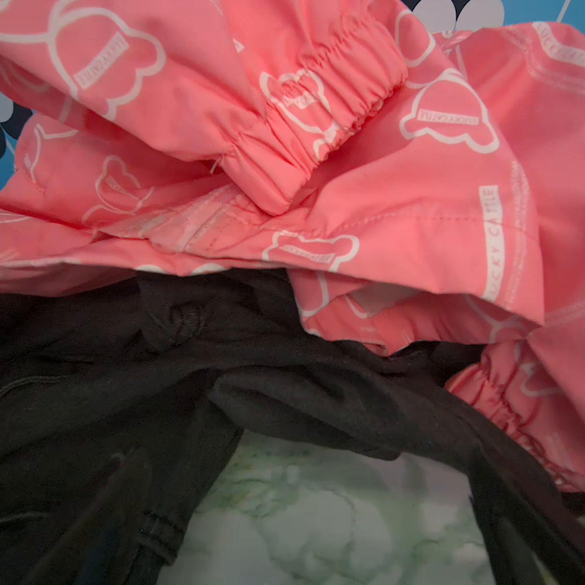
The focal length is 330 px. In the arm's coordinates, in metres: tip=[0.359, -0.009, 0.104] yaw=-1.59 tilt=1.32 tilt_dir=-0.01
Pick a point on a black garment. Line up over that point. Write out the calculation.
Black garment: pixel (21, 405)
Going straight down, the gripper lands at: (308, 545)
Error right in the picture ~ -0.139 m
Error up in the picture ~ 0.044 m
Picture right, in the arm's axes = (cos(yaw), sin(yaw)) = (cos(-1.59), sin(-1.59)) = (-0.019, -1.000)
Picture up, in the arm's axes = (-sin(yaw), cos(yaw)) = (1.000, -0.019)
Move = error right * picture right + error up * picture up = -0.139 * (-0.019, -1.000) + 0.044 * (1.000, -0.019) = (0.047, 0.138) m
New position = tip + move = (0.359, -0.009) + (0.047, 0.138) = (0.406, 0.129) m
Distance to move = sqrt(0.047**2 + 0.138**2) = 0.146 m
Lined up before moving (within 0.02 m)? 0.146 >= 0.02, so no
